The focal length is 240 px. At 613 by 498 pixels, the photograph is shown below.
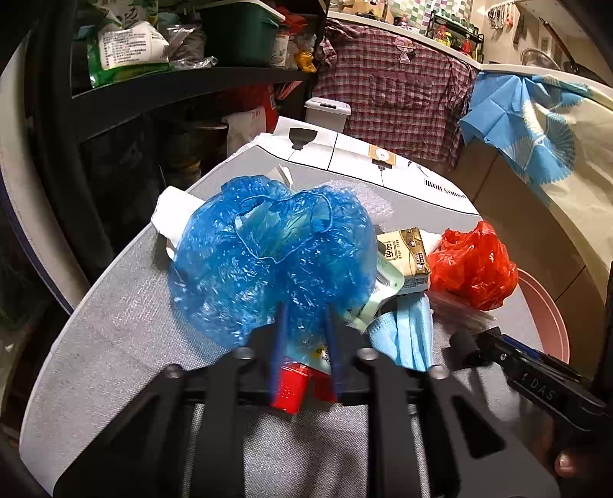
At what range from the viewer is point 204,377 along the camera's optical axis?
0.209 feet

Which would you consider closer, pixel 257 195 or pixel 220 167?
pixel 257 195

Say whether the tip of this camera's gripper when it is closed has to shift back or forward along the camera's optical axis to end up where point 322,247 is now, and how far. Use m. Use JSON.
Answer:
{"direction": "back", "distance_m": 0.019}

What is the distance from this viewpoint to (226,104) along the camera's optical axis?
520 millimetres

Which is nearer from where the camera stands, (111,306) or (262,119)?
(111,306)

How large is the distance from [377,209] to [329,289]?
0.166 meters

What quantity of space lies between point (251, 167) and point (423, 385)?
31.9cm

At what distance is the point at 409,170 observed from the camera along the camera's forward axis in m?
0.420

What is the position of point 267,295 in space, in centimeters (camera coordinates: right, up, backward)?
(-2.0, -2.3, -11.6)

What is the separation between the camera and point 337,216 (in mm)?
121

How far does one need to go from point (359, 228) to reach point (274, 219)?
1.82 inches

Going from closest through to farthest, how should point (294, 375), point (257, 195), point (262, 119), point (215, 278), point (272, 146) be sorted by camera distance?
point (294, 375), point (215, 278), point (257, 195), point (272, 146), point (262, 119)

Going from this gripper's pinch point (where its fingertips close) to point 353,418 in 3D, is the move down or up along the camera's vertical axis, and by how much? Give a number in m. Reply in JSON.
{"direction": "down", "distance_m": 0.071}

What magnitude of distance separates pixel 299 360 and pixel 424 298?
11.8 cm

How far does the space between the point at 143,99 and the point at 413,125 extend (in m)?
1.180

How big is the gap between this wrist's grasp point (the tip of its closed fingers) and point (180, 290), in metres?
0.079

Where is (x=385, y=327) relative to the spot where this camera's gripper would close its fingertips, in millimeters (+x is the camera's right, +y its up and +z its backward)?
(58, -22, -29)

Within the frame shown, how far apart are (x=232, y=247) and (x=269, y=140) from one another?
368 mm

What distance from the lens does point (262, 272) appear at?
11.9cm

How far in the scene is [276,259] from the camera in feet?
0.386

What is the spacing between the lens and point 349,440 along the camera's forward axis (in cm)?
10.7

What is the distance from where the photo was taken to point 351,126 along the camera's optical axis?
1.058 metres

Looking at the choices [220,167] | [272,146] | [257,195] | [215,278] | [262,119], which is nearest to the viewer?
[215,278]

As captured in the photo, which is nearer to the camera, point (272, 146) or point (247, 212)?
point (247, 212)

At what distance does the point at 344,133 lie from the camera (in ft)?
3.581

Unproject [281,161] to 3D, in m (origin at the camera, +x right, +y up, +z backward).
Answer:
(-0.040, 0.141, -0.359)

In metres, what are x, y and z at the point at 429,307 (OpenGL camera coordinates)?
(0.100, -0.047, -0.169)
